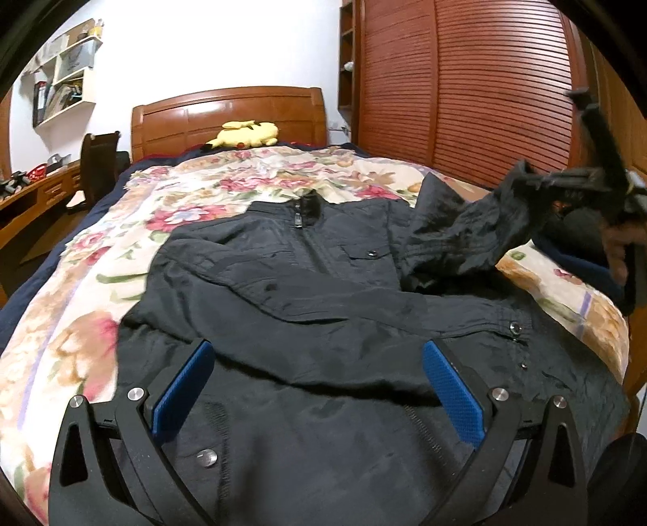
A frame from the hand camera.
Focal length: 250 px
Operator: What depth would a depth sensor at the camera report for the surface at (409,110)? (in inches) Roughly is fine. Reply in plain English.
Robot: Looking through the camera, the surface at (409,110) is about 39 inches away.
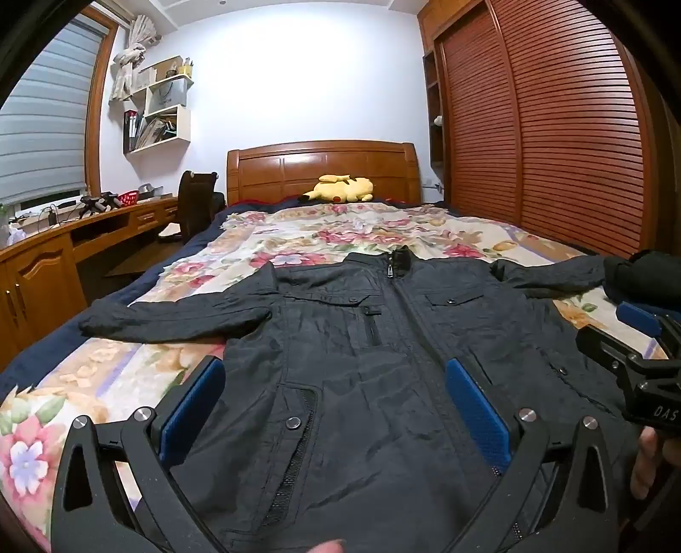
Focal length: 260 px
Operator: What depth would a depth sensor at the camera report for the surface at (439,305)? (in inches) Roughly is fine. Reply in plain English.
Robot: Looking through the camera, the surface at (439,305) is about 16 inches away.
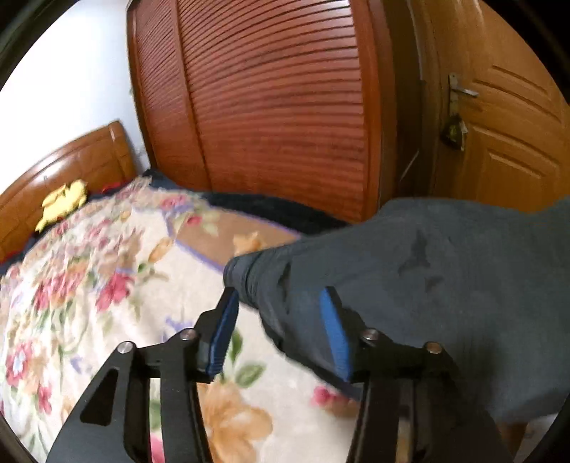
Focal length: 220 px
Operator: What depth would a depth sensor at the camera report for the surface at (138,91)? (in inches) Roughly is fine. Reply in plain English.
Robot: Looking through the camera, the surface at (138,91) is about 35 inches away.
